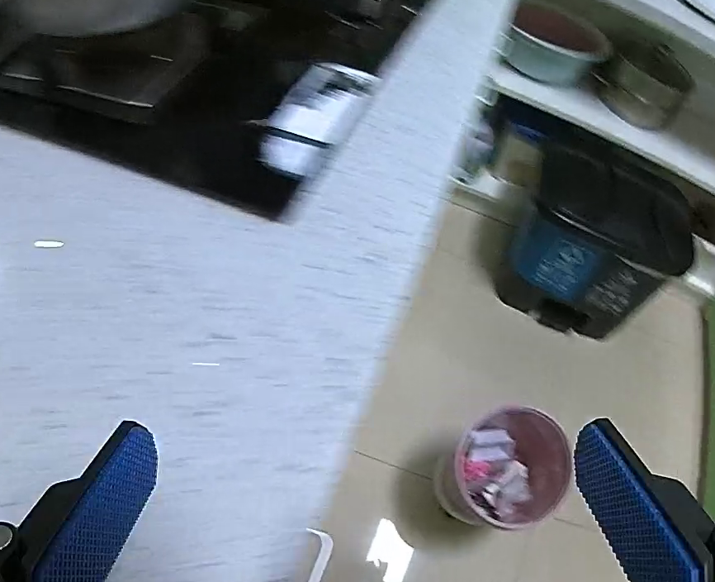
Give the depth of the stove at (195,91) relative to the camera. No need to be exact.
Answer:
Approximately 40 cm.
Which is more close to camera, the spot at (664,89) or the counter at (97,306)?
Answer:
Closer: the counter at (97,306)
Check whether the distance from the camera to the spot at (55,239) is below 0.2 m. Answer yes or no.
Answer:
No
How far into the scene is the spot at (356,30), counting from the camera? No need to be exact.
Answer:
The spot at (356,30) sits about 48 cm away.
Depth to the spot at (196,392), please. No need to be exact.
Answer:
Its depth is about 27 cm.
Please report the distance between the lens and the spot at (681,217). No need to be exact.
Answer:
102 cm from the camera.
